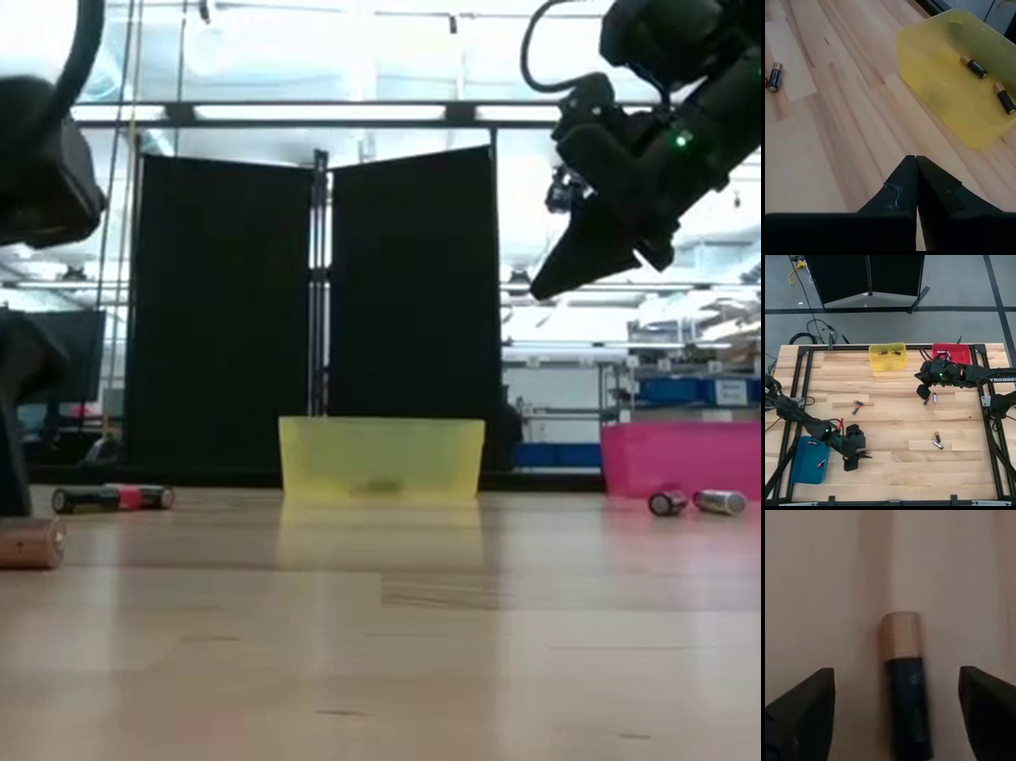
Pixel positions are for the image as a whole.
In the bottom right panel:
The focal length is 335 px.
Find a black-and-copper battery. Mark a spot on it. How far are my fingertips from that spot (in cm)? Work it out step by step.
Where the fingertips would meet: at (897, 682), depth: about 11.0 cm
Black-and-copper battery: at (905, 686), depth: about 10.6 cm
Ahead = object depth - fingertip depth = 10.6 - 11.0 = -0.4 cm
Right of the fingertips: about 0.2 cm
Down from the fingertips: about 0.1 cm
Straight-line distance = sqrt(ahead^2 + right^2 + down^2) = sqrt((-0.4)^2 + 0.2^2 + 0.1^2) = 0.5 cm
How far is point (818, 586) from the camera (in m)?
0.123
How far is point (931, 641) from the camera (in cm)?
12.6
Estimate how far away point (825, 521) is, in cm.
13.1
